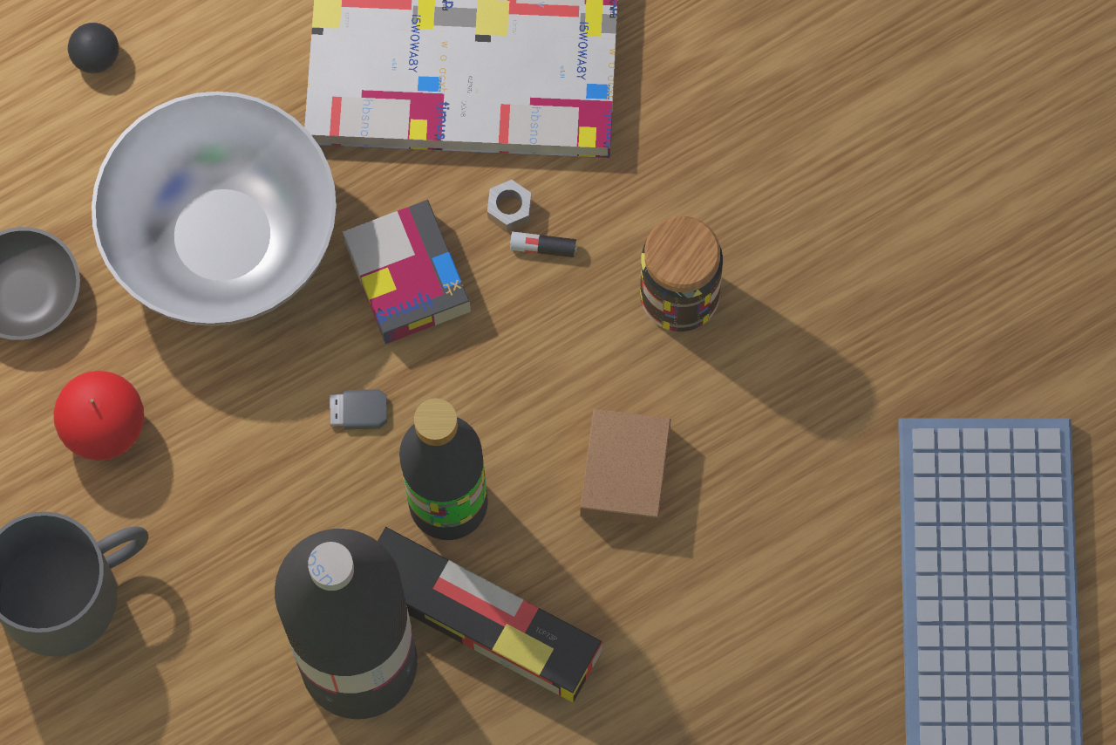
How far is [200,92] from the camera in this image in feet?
9.88

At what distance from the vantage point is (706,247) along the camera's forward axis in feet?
9.36

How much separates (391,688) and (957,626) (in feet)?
1.40

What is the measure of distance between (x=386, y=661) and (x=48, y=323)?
42.4 cm

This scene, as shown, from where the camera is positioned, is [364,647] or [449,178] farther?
[449,178]

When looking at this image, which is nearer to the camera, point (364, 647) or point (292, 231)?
point (364, 647)

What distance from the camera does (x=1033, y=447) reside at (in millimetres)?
2903

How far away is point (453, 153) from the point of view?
299.3 centimetres

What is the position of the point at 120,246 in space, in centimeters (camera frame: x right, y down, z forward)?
(-33.4, -9.6, 293.8)

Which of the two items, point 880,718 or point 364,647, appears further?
point 880,718

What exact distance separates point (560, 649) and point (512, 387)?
0.22 meters

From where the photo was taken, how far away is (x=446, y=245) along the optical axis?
2943 mm

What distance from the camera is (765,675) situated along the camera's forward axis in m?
2.87

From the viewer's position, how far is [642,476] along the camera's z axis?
288.9 centimetres

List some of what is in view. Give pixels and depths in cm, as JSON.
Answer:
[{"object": "bottle", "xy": [443, 472], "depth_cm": 275.1}, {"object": "ball", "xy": [93, 48], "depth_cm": 298.0}]

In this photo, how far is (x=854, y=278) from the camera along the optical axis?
2.96 metres

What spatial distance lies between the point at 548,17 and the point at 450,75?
0.297ft

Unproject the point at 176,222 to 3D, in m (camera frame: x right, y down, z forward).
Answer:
(-0.295, -0.116, 2.975)
